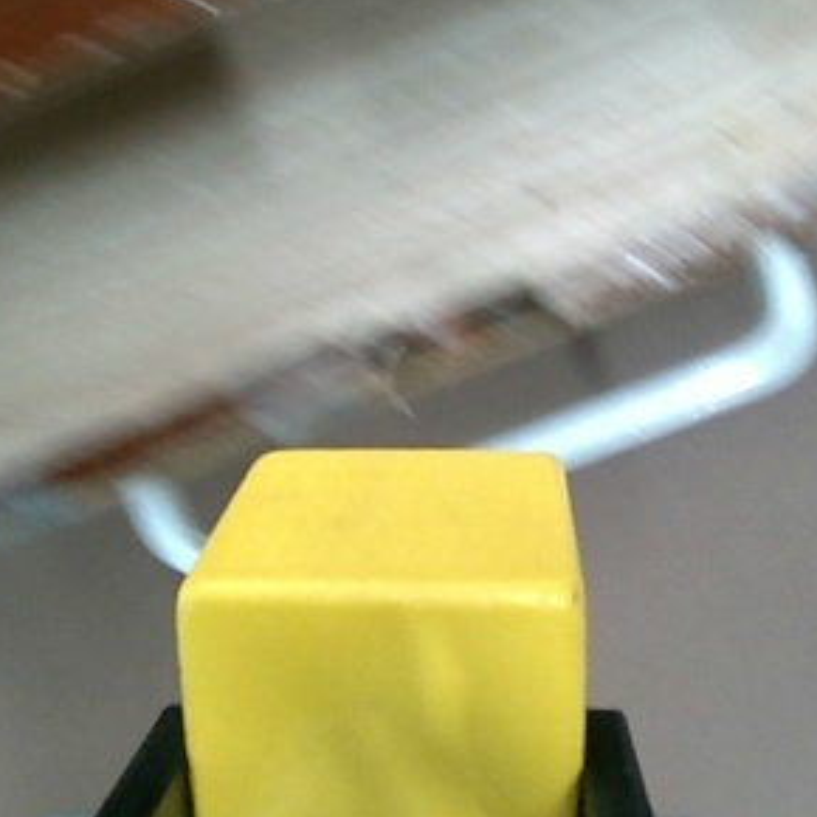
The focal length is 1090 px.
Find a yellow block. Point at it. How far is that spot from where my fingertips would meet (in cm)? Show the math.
Where the fingertips would meet: pixel (400, 770), depth ≈ 16.4 cm
Yellow block: pixel (381, 609), depth ≈ 12.7 cm
Forward = object depth - fingertip depth = 12.7 - 16.4 = -3.7 cm
Right of the fingertips ≈ 0.0 cm
Down from the fingertips ≈ -3.2 cm
Distance = √(forward² + right² + down²) = √((-3.7)² + 0.0² + (-3.2)²) = 4.9 cm
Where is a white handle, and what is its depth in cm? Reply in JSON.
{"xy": [776, 353], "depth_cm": 26.6}
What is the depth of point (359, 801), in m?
0.133
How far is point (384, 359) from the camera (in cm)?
23.9
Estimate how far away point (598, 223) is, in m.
0.256
